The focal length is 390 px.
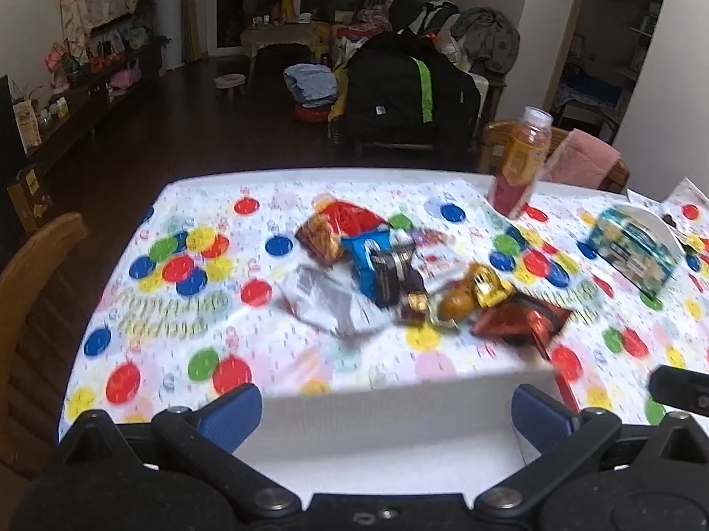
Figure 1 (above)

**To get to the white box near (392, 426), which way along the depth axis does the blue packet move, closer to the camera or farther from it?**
closer

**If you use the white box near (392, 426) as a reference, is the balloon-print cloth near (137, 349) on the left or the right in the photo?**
left

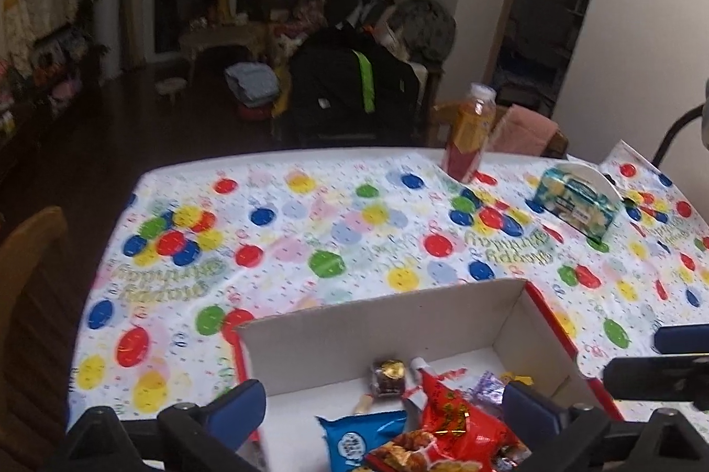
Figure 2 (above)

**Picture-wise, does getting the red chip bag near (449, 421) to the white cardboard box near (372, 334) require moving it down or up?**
up

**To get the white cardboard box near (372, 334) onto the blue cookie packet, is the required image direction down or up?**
down

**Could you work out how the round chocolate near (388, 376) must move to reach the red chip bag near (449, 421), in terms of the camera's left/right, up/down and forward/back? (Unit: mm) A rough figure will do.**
right 43 millimeters, down 12 millimeters and back 99 millimeters

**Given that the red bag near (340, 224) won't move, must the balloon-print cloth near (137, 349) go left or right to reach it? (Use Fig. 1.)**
right

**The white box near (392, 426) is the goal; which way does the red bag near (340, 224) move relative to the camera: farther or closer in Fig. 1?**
closer

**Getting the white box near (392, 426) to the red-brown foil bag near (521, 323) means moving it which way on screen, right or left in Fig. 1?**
right

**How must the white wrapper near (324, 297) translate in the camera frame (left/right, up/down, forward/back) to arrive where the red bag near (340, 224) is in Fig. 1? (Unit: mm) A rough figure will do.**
right 11 millimeters, up 89 millimeters and forward 41 millimeters

